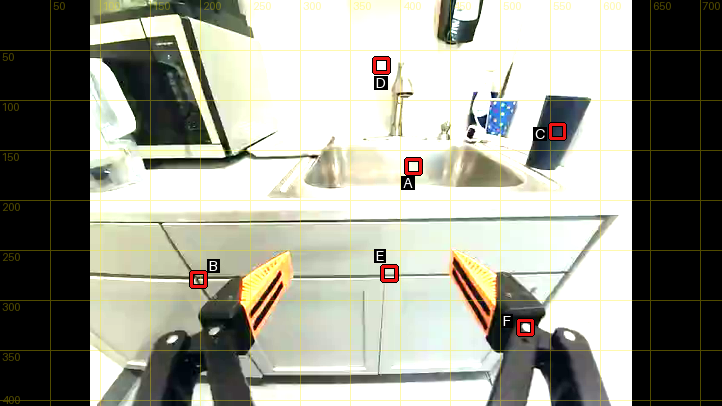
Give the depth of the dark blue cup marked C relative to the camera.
468 mm
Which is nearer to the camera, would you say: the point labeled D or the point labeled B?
the point labeled B
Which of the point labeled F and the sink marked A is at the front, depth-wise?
the point labeled F
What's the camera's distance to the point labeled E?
460 mm
